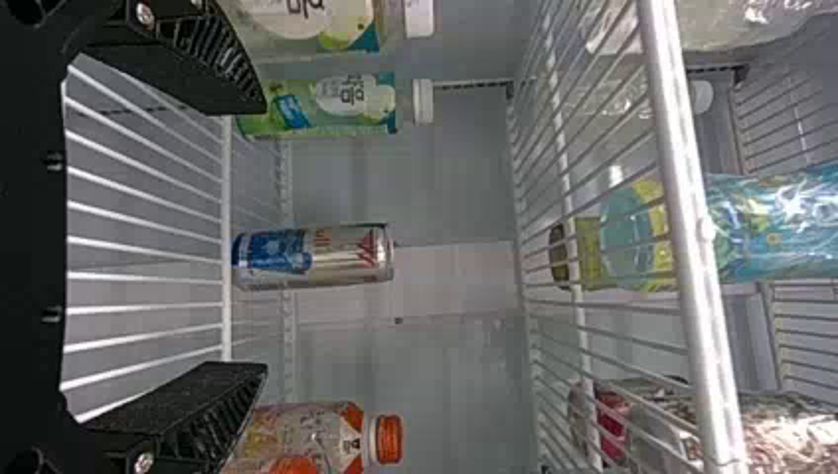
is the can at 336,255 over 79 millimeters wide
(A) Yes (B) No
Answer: (B) No
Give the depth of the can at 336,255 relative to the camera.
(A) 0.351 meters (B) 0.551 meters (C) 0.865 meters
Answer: (A) 0.351 meters
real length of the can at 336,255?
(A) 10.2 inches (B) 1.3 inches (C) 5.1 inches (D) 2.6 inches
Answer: (C) 5.1 inches
